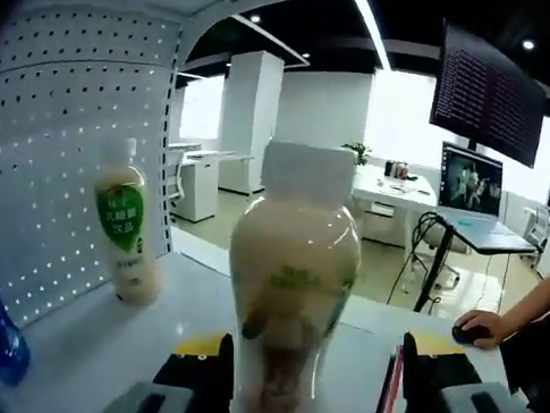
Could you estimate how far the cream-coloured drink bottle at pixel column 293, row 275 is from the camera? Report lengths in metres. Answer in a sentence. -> The cream-coloured drink bottle at pixel column 293, row 275 lies at roughly 0.09 m from the camera.
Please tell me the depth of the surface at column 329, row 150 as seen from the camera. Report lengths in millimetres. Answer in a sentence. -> The camera is separated from the surface at column 329, row 150 by 88 mm.
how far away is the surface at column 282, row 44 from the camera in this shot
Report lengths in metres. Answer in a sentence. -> The estimated depth of the surface at column 282, row 44 from the camera is 3.31 m.
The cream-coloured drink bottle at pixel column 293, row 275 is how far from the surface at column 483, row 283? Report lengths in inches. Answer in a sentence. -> The real-world distance between the surface at column 483, row 283 and the cream-coloured drink bottle at pixel column 293, row 275 is approximately 110 in.
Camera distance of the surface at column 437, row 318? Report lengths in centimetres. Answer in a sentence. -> From the lens, the surface at column 437, row 318 is about 41 cm away.
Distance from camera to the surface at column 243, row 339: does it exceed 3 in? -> Yes
